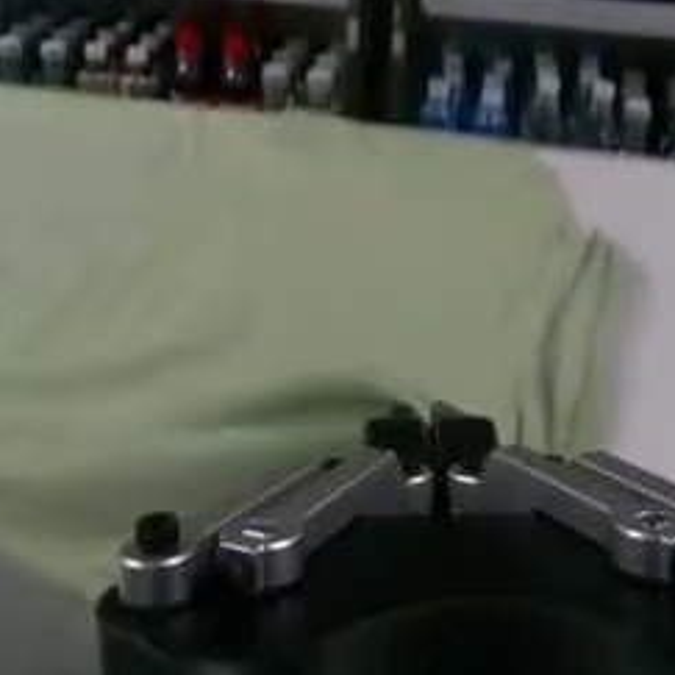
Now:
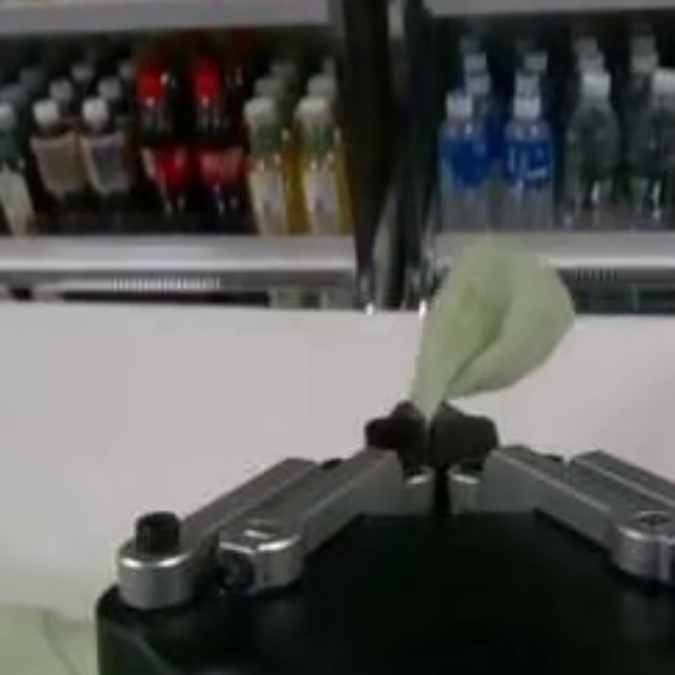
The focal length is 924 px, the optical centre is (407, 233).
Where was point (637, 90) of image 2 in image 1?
[581, 95]
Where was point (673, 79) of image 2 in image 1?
[609, 89]
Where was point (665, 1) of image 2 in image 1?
[610, 27]
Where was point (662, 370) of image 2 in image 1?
[562, 170]
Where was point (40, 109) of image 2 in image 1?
[90, 47]
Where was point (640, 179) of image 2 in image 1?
hidden
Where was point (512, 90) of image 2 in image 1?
[481, 85]
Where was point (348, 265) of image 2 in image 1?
hidden
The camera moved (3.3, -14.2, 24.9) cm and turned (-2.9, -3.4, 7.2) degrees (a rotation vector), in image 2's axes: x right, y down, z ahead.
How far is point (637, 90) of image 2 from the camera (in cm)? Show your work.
In image 1: (581, 95)
Lens distortion: small
Without the rotation = (581, 95) rotated by (2.9, 3.4, -7.2) degrees = (618, 20)
Shift in y = 20 - 90 = -70 px
Pixels from centre = 20 - 233 = -213 px
Depth = (focal length * move down - pixels from centre * move ahead) / shift = (924 * (-14.2) - (-213) * 24.9) / (-70) = (-13120.8 - (-5303.7)) / (-70) = -7817.1 / (-70) = 111.7 cm
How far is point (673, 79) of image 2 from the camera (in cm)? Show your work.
In image 1: (609, 89)
Lens distortion: small
Without the rotation = (609, 89) rotated by (2.9, 3.4, -7.2) degrees = (646, 10)
Shift in y = 10 - 79 = -69 px
Pixels from centre = 10 - 233 = -223 px
Depth = (focal length * move down - pixels from centre * move ahead) / shift = (924 * (-14.2) - (-223) * 24.9) / (-69) = (-13120.8 - (-5552.7)) / (-69) = -7568.1 / (-69) = 109.7 cm
